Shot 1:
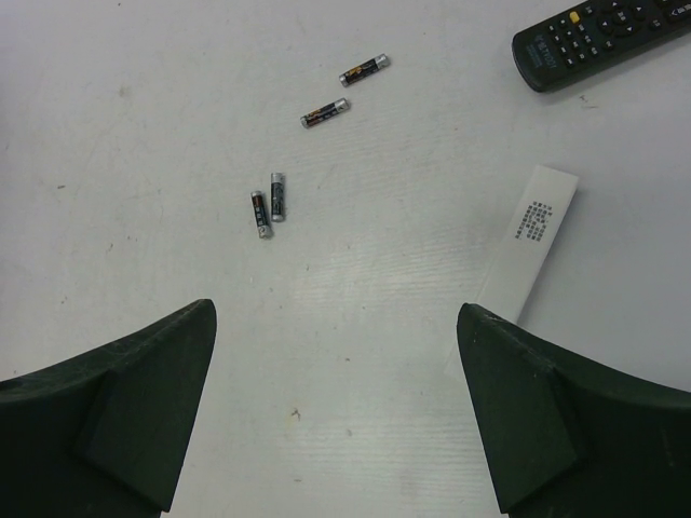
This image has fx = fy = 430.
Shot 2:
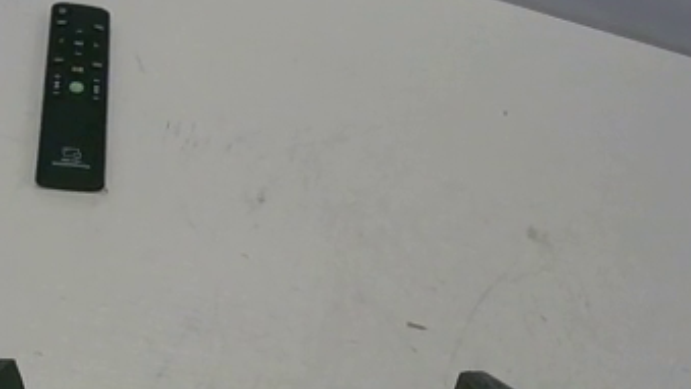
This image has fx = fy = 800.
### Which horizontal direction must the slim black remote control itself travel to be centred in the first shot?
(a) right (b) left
b

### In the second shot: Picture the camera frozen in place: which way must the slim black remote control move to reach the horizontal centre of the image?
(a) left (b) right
b

